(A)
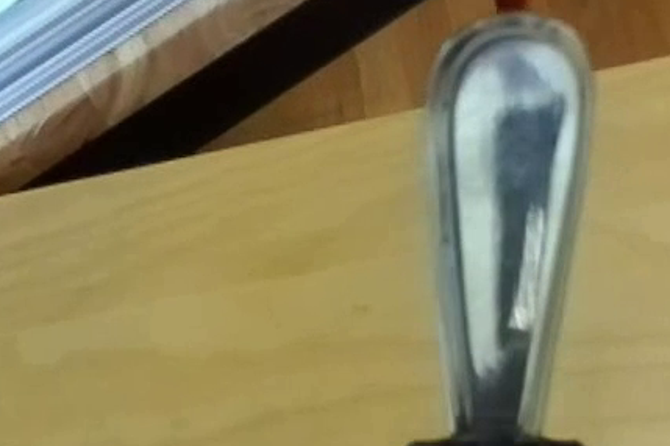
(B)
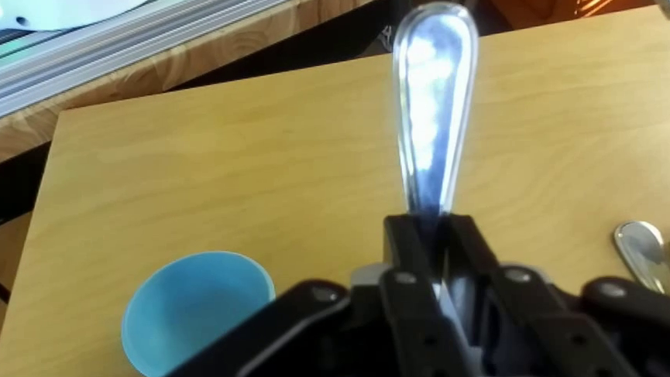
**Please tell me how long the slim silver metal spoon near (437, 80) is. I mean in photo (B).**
6.0 centimetres.

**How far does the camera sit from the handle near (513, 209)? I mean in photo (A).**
16.0 centimetres.

